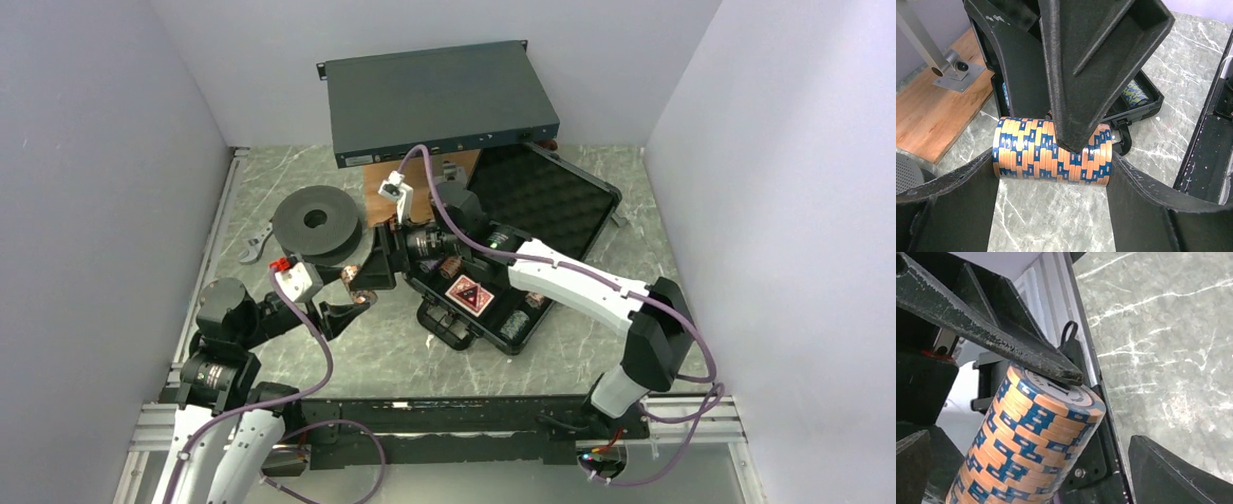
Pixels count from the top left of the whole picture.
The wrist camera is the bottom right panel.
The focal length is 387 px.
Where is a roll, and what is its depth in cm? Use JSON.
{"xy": [1024, 465], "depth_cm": 13.6}
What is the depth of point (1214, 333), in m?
0.40
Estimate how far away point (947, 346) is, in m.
0.21
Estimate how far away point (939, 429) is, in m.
0.22
